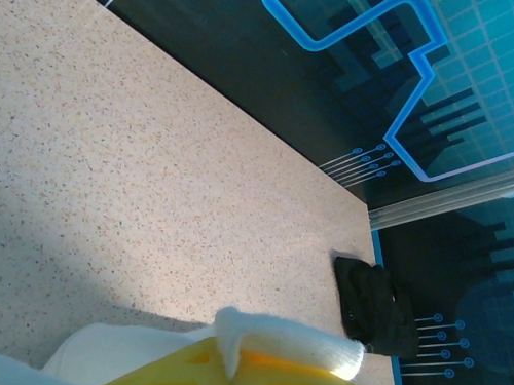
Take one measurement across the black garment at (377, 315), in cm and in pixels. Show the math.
Physical size ≈ 15.9 cm
Edges: (370, 266), (384, 354)
Apparent size = √((384 − 370)² + (354 − 266)²) = 89 px
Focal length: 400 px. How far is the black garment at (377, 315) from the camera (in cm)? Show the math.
Distance = focal length × physical size / apparent size = 400 × 15.9 / 89 = 71.5 cm
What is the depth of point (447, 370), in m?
0.80
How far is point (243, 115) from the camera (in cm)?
65.2
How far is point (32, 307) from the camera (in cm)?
32.0
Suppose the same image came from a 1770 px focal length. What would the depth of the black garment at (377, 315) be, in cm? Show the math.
Distance = focal length × physical size / apparent size = 1770 × 15.9 / 89 = 316.2 cm
